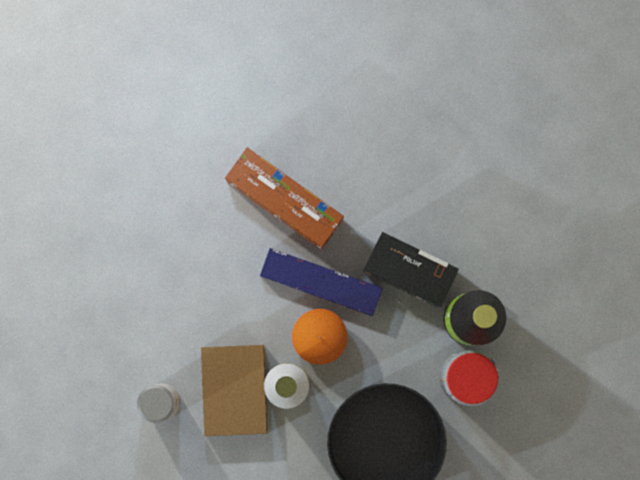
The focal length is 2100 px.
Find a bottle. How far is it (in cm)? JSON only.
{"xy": [286, 385], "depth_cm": 287.8}
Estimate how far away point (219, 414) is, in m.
3.039
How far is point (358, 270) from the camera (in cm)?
308.6
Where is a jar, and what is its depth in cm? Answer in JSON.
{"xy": [469, 377], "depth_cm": 293.5}
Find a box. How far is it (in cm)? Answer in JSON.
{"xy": [410, 270], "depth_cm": 301.0}
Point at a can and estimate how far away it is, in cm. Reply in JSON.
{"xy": [158, 403], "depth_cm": 294.3}
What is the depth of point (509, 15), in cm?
310.6
